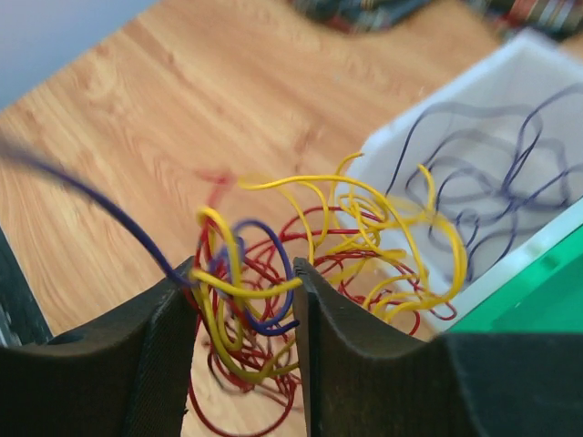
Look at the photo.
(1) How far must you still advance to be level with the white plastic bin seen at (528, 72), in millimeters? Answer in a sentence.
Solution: The fingertips would draw even with the white plastic bin seen at (528, 72) after a forward move of 176 millimeters.
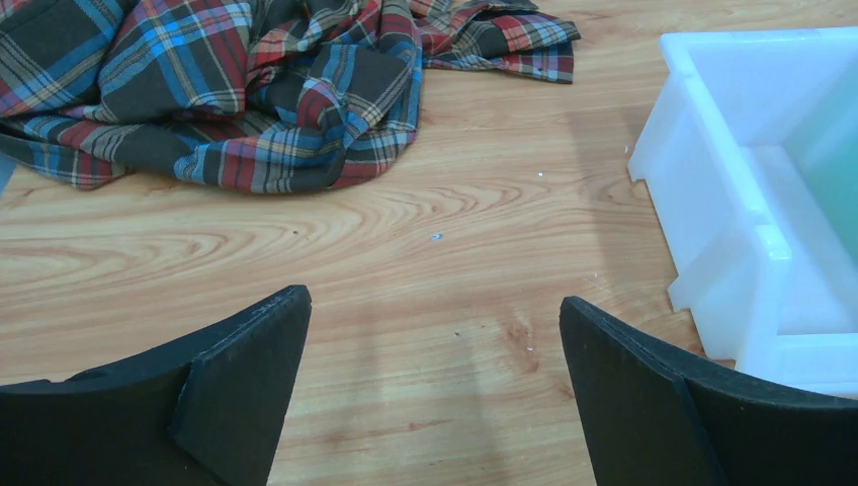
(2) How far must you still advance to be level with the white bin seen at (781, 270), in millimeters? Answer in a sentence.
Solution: The fingertips would draw even with the white bin seen at (781, 270) after a forward move of 17 millimeters.
